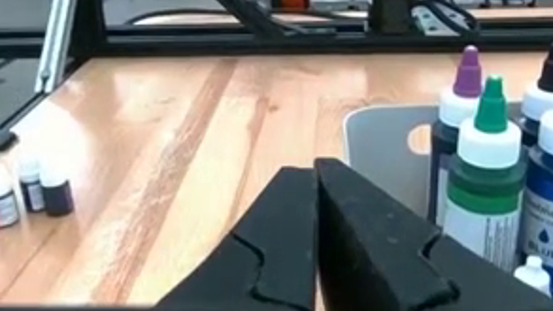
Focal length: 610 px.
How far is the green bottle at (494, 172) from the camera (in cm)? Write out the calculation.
True size ≈ 3.1 cm
Endpoints: (452, 168), (523, 176)
Size in pixels = √((523 - 452)² + (176 - 168)²) = 71 px
Depth = focal length · true size / size in pixels = 610 · 3.1 / 71 = 26.6 cm
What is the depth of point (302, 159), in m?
0.470
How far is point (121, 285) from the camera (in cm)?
34.5
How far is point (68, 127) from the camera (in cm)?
55.2
